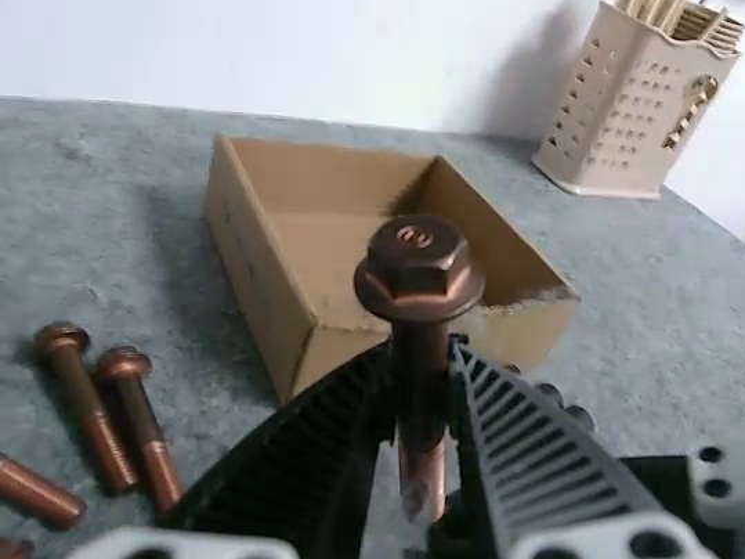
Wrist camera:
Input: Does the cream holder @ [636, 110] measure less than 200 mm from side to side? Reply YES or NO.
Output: YES
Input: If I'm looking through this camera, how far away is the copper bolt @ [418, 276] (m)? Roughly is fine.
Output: Estimated at 0.10 m.
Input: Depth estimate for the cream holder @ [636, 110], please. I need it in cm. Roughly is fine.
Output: 59 cm, roughly.
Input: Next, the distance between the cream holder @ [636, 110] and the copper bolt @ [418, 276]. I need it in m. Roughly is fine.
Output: That's roughly 0.54 m.
